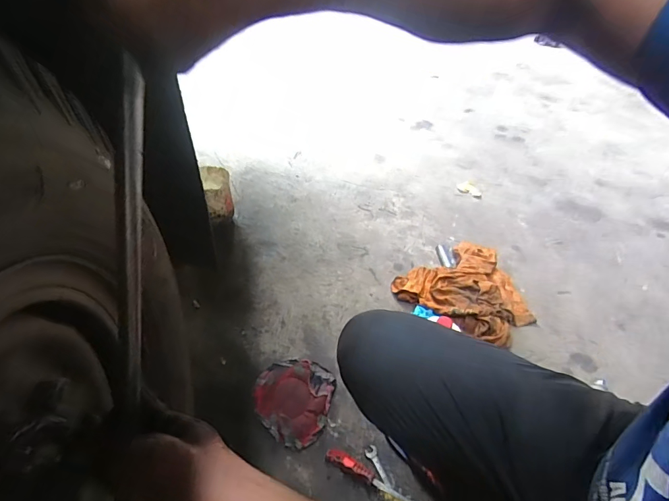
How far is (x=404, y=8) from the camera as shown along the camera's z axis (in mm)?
264

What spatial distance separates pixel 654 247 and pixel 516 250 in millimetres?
439

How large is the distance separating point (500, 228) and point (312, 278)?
24.92 inches

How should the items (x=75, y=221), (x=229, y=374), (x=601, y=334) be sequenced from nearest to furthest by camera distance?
(x=75, y=221) → (x=229, y=374) → (x=601, y=334)

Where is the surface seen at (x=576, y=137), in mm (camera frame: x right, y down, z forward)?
(1049, -489, 1732)

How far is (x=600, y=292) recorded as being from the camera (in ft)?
3.582

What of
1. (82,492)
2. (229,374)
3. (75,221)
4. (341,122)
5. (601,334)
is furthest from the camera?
(341,122)

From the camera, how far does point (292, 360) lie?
89.8 cm

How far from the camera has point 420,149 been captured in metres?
1.618

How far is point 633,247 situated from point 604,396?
1007 mm

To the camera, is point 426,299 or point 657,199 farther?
point 657,199

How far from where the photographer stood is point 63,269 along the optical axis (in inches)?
14.50

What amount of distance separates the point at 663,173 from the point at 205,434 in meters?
1.824

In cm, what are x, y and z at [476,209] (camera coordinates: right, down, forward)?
(47.1, -13.6, 132.9)

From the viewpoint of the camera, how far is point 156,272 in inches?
20.95

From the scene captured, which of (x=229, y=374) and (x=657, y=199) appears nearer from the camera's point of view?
(x=229, y=374)

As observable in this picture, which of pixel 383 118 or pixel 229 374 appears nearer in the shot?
pixel 229 374

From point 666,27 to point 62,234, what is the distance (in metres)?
0.453

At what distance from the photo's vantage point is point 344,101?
5.438ft

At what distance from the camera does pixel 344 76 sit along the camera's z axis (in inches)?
60.65

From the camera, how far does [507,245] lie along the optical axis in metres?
1.219

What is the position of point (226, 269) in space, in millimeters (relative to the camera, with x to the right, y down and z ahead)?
(-293, 52, 1083)

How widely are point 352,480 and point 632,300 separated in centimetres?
88.6
